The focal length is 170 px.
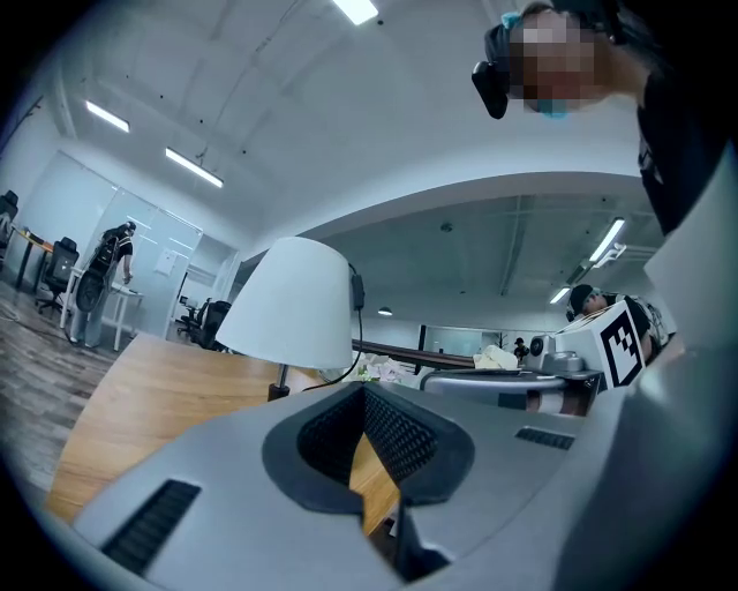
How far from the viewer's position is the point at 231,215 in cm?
304.0

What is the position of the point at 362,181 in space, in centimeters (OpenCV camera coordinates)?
(-6.3, -127.6, 175.3)

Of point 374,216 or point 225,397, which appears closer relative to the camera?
point 225,397

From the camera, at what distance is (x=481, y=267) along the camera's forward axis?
354.6 centimetres

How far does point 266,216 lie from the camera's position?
11.546 ft

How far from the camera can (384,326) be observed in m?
5.890

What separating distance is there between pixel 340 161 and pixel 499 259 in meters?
3.553

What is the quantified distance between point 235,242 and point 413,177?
3871 mm

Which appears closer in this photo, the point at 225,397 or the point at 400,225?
the point at 225,397

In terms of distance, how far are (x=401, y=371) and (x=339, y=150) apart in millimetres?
2969

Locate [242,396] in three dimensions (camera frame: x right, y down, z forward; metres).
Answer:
(-0.373, 0.302, 0.408)

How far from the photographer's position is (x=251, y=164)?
243.0cm

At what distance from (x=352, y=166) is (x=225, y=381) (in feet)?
8.374

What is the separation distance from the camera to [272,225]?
3.127 metres

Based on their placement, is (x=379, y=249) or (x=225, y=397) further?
(x=379, y=249)

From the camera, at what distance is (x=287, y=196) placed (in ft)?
10.096

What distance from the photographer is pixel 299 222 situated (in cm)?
235.3

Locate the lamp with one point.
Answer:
[288, 306]
